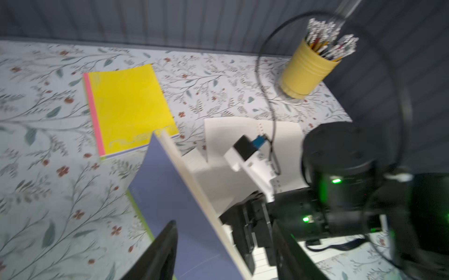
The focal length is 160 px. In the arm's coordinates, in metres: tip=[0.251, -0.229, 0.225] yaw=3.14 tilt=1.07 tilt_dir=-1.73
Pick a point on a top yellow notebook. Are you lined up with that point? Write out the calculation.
Top yellow notebook: pixel (130, 111)
Going straight down, the gripper lands at: (189, 242)
Gap right in the picture ≈ -0.157 m
Gap up in the picture ≈ 0.231 m
Picture right, in the arm's axes = (cos(yaw), sin(yaw)) = (cos(3.14), sin(3.14)) = (-1.000, 0.002)
Picture up, in the arm's axes = (-sin(yaw), cos(yaw)) = (-0.002, -1.000)
Move = gap right · picture right + gap up · picture up = -0.157 · (-1.000, 0.002) + 0.231 · (-0.002, -1.000) = (0.157, -0.231) m
Goal = tip + move = (0.251, -0.229) + (0.157, -0.231) = (0.408, -0.460) m
Length of the move = √(0.157² + (-0.231)²) = 0.279 m
Lined up (within 0.02 m)? 0.279 ≥ 0.02, so no
